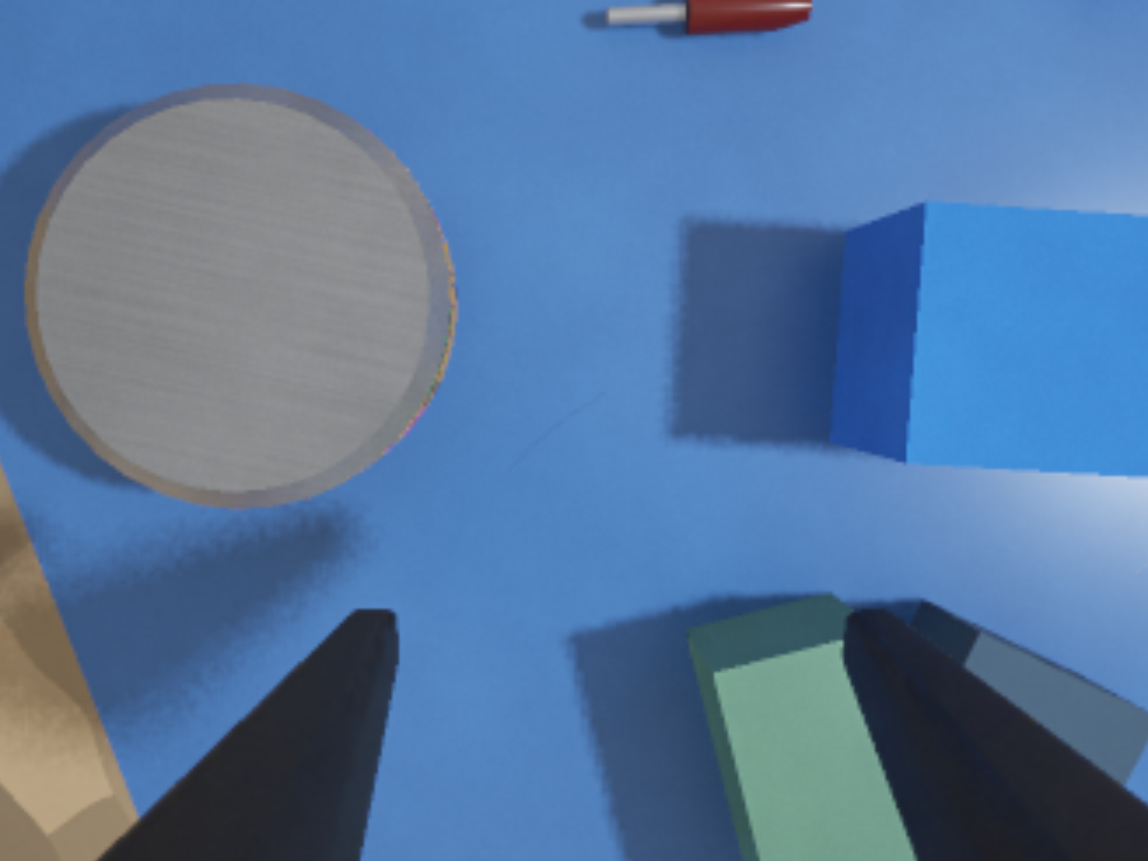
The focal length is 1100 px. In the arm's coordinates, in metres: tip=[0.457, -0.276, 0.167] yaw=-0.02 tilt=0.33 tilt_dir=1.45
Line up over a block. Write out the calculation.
Block: pixel (806, 782)
Going straight down, the gripper lands at: (575, 524)
Gap right in the picture ≈ 0.045 m
Gap up in the picture ≈ -0.047 m
Picture right, in the arm's axes = (cos(yaw), sin(yaw)) = (cos(-0.02), sin(-0.02)) = (1.000, -0.020)
Picture up, in the arm's axes = (-sin(yaw), cos(yaw)) = (0.020, 1.000)
Move = gap right × picture right + gap up × picture up = 0.045 × (1.000, -0.020) + (-0.047) × (0.020, 1.000) = (0.044, -0.048) m
Target = tip + move = (0.457, -0.276) + (0.044, -0.048) = (0.501, -0.324) m
Length of the move = √(0.044² + (-0.048)²) = 0.065 m
Already lined up (within 0.02 m)? 0.065 ≥ 0.02, so no
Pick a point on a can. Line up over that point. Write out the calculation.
Can: pixel (239, 295)
Going straight down, the gripper lands at: (575, 524)
Gap right in the picture ≈ -0.068 m
Gap up in the picture ≈ 0.051 m
Picture right, in the arm's axes = (cos(yaw), sin(yaw)) = (cos(-0.02), sin(-0.02)) = (1.000, -0.020)
Picture up, in the arm's axes = (-sin(yaw), cos(yaw)) = (0.020, 1.000)
Move = gap right × picture right + gap up × picture up = -0.068 × (1.000, -0.020) + 0.051 × (0.020, 1.000) = (-0.067, 0.052) m
Target = tip + move = (0.457, -0.276) + (-0.067, 0.052) = (0.390, -0.224) m
Length of the move = √((-0.067)² + 0.052²) = 0.085 m
Already lined up (within 0.02 m)? 0.085 ≥ 0.02, so no
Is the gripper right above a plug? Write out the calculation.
Plug: pixel (722, 12)
Going straight down, the gripper lands at: (575, 524)
Gap right in the picture ≈ 0.032 m
Gap up in the picture ≈ 0.114 m
Picture right, in the arm's axes = (cos(yaw), sin(yaw)) = (cos(-0.02), sin(-0.02)) = (1.000, -0.020)
Picture up, in the arm's axes = (-sin(yaw), cos(yaw)) = (0.020, 1.000)
Move = gap right × picture right + gap up × picture up = 0.032 × (1.000, -0.020) + 0.114 × (0.020, 1.000) = (0.034, 0.113) m
Target = tip + move = (0.457, -0.276) + (0.034, 0.113) = (0.491, -0.163) m
Length of the move = √(0.034² + 0.113²) = 0.118 m
Lined up (within 0.02 m)? 0.118 ≥ 0.02, so no
